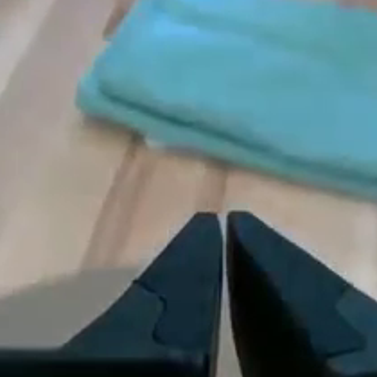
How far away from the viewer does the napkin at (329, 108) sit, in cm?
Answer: 31.5 centimetres
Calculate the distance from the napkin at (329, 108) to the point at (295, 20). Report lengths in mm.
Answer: 72 millimetres
